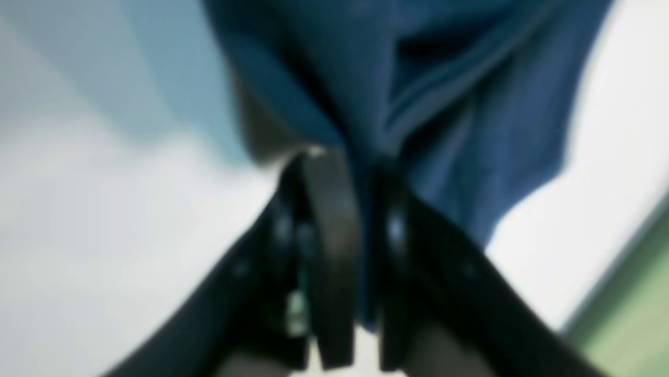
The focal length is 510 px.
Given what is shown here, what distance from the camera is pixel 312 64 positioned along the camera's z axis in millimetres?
120

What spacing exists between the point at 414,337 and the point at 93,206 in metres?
0.090

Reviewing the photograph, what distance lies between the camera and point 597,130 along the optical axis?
186 mm

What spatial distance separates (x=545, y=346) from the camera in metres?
0.064

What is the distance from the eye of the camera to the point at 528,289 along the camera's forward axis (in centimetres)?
20.7

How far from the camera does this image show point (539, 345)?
0.064m

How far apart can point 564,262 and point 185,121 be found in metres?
0.162

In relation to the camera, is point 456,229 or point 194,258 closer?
point 456,229

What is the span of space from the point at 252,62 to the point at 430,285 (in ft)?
0.235

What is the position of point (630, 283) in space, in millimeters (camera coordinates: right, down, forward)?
(130, 42, 215)

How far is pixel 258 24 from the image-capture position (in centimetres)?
12.0

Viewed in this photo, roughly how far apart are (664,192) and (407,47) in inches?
6.16

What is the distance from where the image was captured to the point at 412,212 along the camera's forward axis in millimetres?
95

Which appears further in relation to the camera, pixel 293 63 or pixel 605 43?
pixel 605 43

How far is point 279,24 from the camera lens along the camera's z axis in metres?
0.119

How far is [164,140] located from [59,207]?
3.1cm

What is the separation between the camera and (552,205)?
0.193 metres

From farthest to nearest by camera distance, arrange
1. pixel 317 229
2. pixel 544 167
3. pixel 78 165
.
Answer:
1. pixel 544 167
2. pixel 78 165
3. pixel 317 229

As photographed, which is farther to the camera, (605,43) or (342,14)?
(605,43)

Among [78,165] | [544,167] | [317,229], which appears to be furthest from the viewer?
[544,167]

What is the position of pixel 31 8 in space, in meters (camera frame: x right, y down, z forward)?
(-0.062, -0.037, 0.111)

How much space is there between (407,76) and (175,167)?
0.211 ft

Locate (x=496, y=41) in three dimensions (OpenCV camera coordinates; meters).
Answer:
(0.043, -0.039, 0.137)
